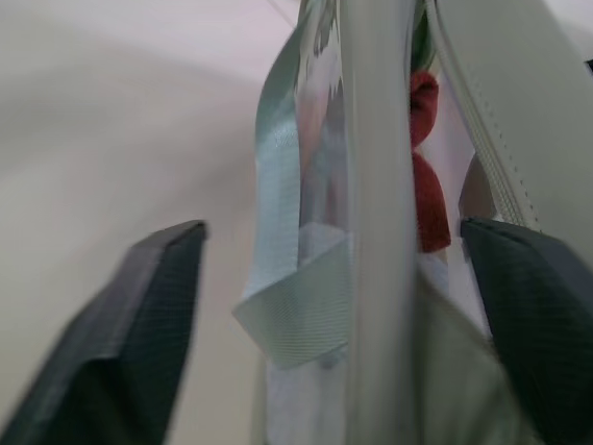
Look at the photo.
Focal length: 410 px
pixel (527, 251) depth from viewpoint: 0.07 m
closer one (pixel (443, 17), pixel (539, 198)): Pixel (539, 198)
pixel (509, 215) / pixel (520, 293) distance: 0.03 m
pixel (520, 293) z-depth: 0.07 m
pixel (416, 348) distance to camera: 0.08 m
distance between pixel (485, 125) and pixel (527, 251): 0.04 m
